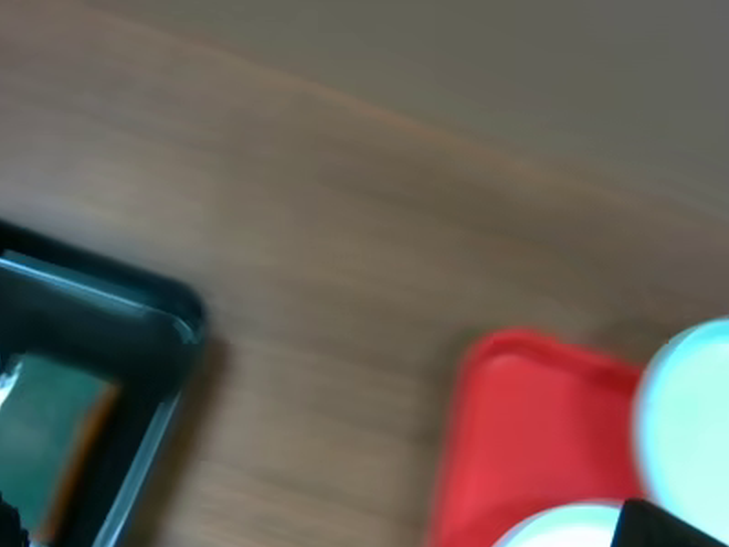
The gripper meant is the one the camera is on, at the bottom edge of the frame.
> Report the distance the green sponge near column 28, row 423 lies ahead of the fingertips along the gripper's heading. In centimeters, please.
About 18.9 centimeters
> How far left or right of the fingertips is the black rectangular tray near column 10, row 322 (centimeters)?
19.2 centimeters to the left
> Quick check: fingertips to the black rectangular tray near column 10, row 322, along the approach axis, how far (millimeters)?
About 263 millimeters
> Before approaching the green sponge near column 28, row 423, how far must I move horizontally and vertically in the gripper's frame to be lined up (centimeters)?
15.3 centimeters to the left; 11.4 centimeters down
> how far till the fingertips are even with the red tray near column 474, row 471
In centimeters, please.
About 23.0 centimeters
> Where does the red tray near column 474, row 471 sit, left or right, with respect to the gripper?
Right
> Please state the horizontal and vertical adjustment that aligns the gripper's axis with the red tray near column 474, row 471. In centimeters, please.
10.2 centimeters to the right; 18.0 centimeters down
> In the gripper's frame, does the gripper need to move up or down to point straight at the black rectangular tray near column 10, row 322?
Down
